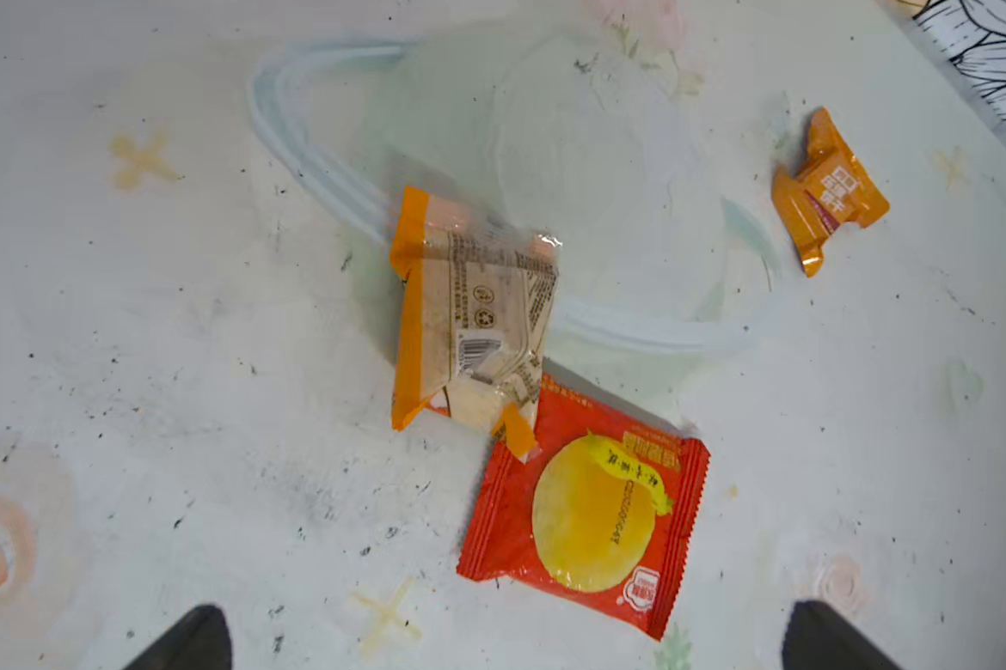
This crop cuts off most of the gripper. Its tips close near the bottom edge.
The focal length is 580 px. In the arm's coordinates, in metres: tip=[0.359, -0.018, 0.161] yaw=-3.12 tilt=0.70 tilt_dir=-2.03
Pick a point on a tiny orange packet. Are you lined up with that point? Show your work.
Tiny orange packet: at (834, 195)
Where the gripper would land, going straight down: (370, 501)
Gap right in the image: about 0.238 m
Gap up in the image: about 0.139 m
Image right, in the arm's axes = (cos(yaw), sin(yaw)) = (cos(-3.12), sin(-3.12)) = (-1.000, -0.022)
Image up, in the arm's axes = (-sin(yaw), cos(yaw)) = (0.022, -1.000)
Move = gap right * image right + gap up * image up = 0.238 * (-1.000, -0.022) + 0.139 * (0.022, -1.000) = (-0.235, -0.144) m
Goal = tip + move = (0.359, -0.018) + (-0.235, -0.144) = (0.124, -0.162) m
Length of the move = sqrt((-0.235)^2 + (-0.144)^2) = 0.276 m
Lined up (within 0.02 m)? 0.276 >= 0.02, so no
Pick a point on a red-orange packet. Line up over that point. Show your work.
Red-orange packet: at (581, 525)
Where the gripper would land, going straight down: (370, 501)
Gap right in the image: about 0.084 m
Gap up in the image: about -0.012 m
Image right, in the arm's axes = (cos(yaw), sin(yaw)) = (cos(-3.12), sin(-3.12)) = (-1.000, -0.022)
Image up, in the arm's axes = (-sin(yaw), cos(yaw)) = (0.022, -1.000)
Move = gap right * image right + gap up * image up = 0.084 * (-1.000, -0.022) + (-0.012) * (0.022, -1.000) = (-0.084, 0.010) m
Goal = tip + move = (0.359, -0.018) + (-0.084, 0.010) = (0.275, -0.008) m
Length of the move = sqrt((-0.084)^2 + 0.010^2) = 0.085 m
Already lined up (within 0.02 m)? 0.085 >= 0.02, so no
